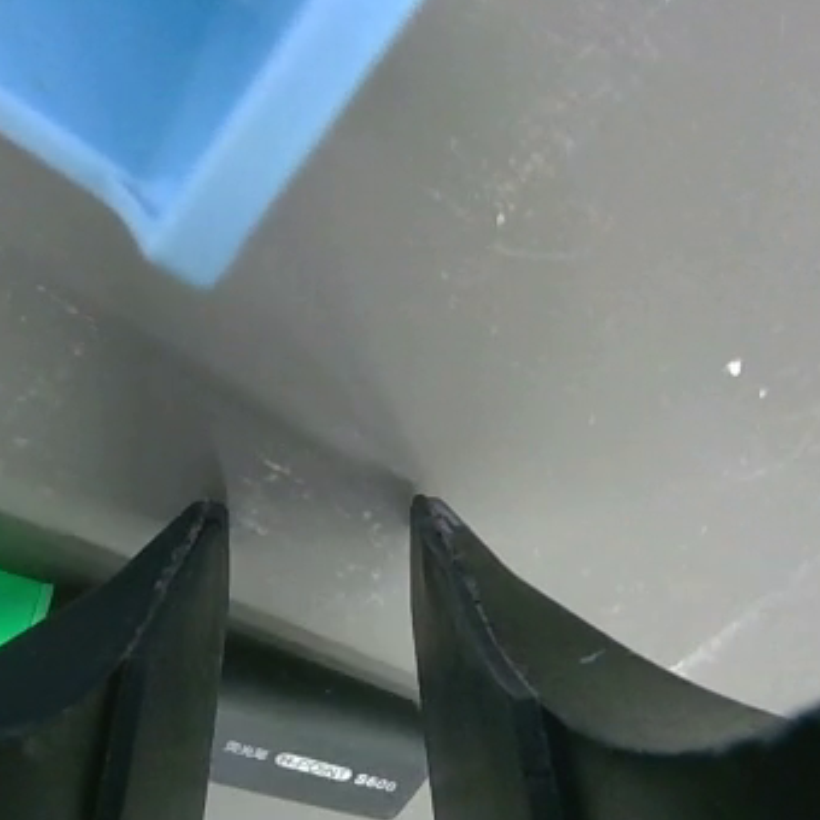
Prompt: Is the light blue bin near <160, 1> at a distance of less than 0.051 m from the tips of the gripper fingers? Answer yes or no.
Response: no

